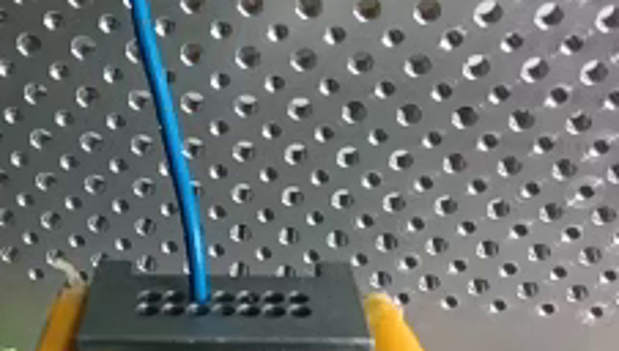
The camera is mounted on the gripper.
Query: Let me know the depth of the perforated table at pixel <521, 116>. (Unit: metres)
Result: The depth is 0.316 metres.
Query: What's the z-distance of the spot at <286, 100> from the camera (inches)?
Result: That's 12.1 inches.
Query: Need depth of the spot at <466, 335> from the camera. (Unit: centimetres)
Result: Depth: 37.2 centimetres.
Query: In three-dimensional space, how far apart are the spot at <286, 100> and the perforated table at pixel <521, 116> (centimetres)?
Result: It comes to 8.7 centimetres.
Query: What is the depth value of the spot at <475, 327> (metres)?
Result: It's roughly 0.369 metres from the lens.
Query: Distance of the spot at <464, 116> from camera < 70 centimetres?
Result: yes
